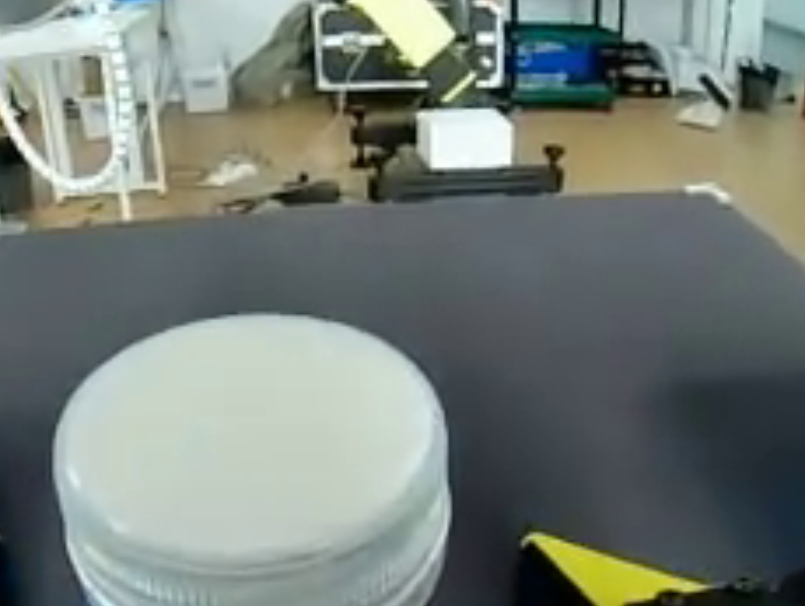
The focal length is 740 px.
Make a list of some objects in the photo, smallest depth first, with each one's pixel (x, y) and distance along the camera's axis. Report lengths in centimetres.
1. white box: [446, 138], 246.6 cm
2. white box: [204, 89], 404.2 cm

